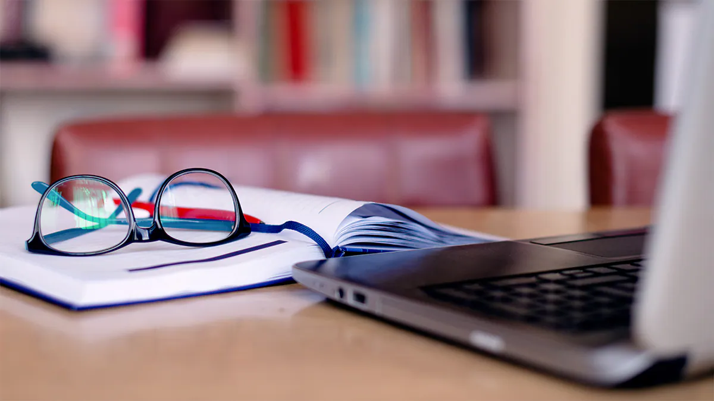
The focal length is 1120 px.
Q1. The eyeglass lens at 83,217 width, in m? Use a full sentence.
A1. The real-world width of the eyeglass lens at 83,217 is close to 0.051 m.

Q2. Would you say the laptop keyboard or the eyeglass lens at 83,217 is farther from the camera? Use a full sentence.
A2. Looking at the laptop keyboard and the eyeglass lens at 83,217, the one further back is the eyeglass lens.

Q3. Next, the distance between the eyeglass lens at 83,217 and the laptop keyboard at 553,297. Measure in m. Use a full sentence.
A3. The Euclidean distance from the eyeglass lens at 83,217 to the laptop keyboard at 553,297 measures 0.348 m.

